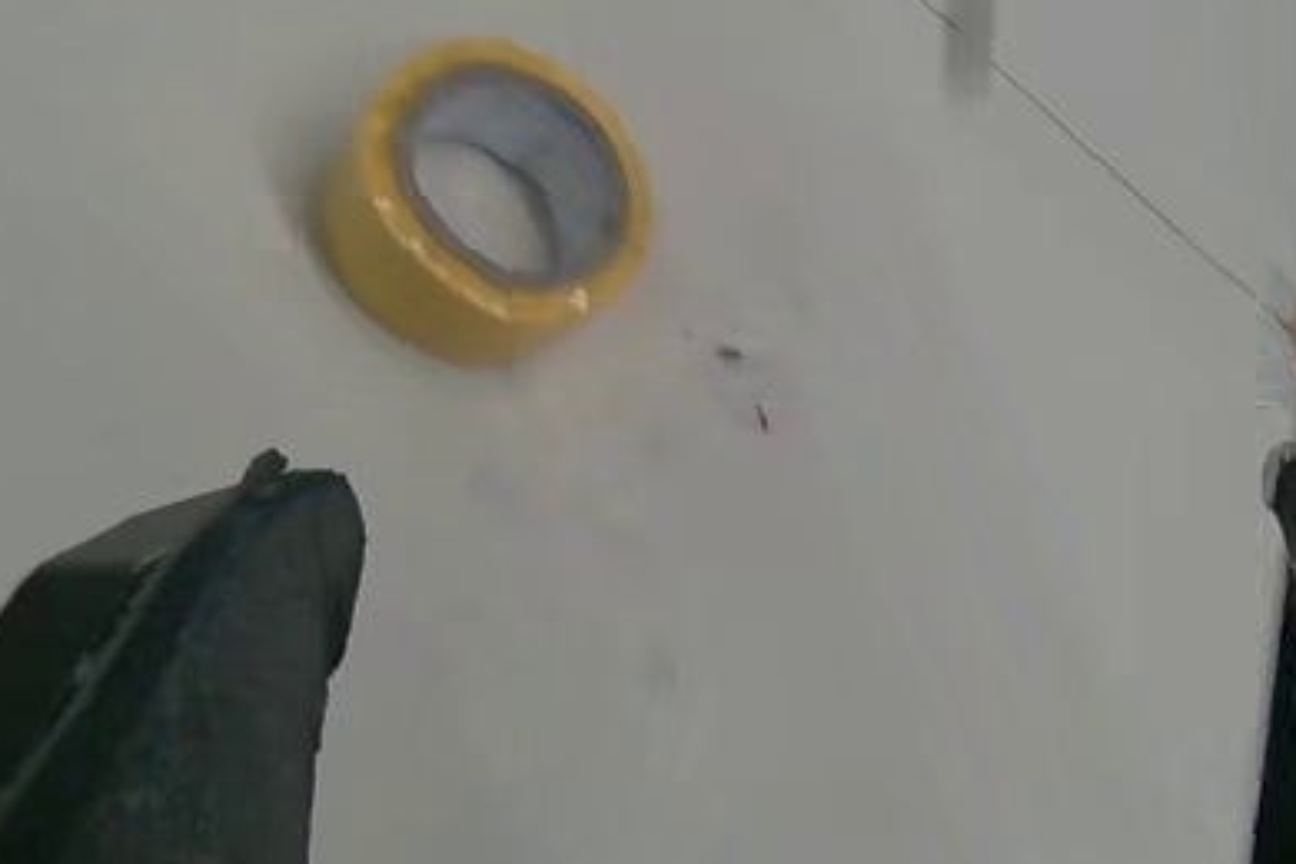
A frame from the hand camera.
Does the yellow tape roll at x=486, y=201 measure wider than 9cm across? Return JSON.
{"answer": false}
